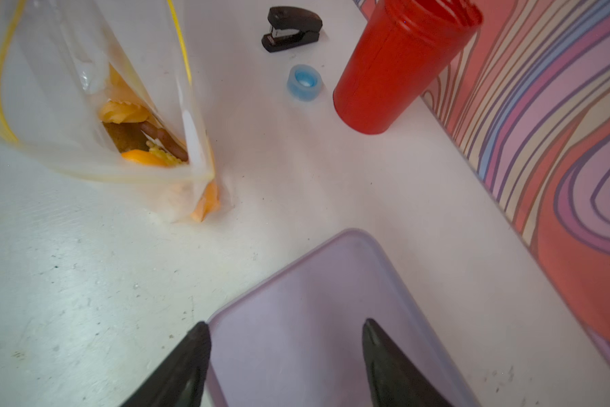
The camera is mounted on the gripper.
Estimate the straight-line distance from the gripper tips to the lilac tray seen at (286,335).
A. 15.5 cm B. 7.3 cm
A.
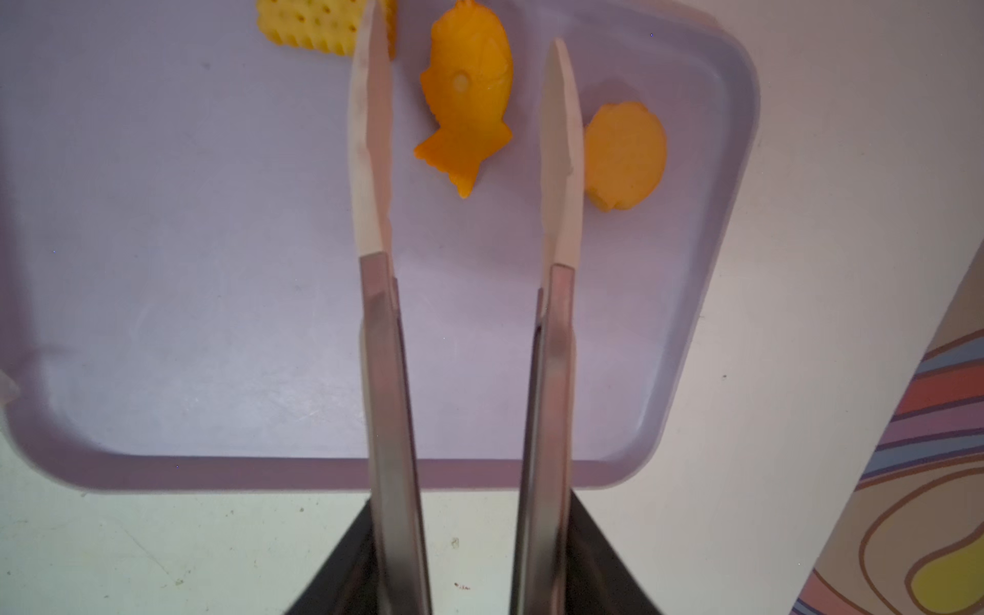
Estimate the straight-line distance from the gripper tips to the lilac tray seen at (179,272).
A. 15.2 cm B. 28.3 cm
A.
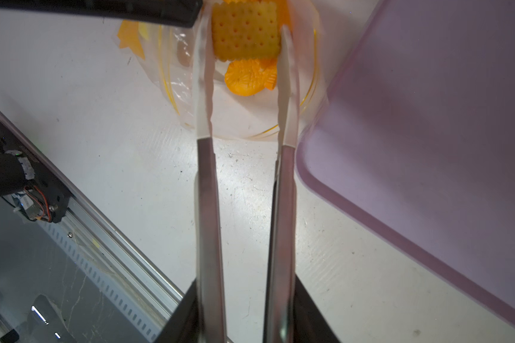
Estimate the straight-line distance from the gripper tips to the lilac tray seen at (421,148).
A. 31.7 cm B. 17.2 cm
B.
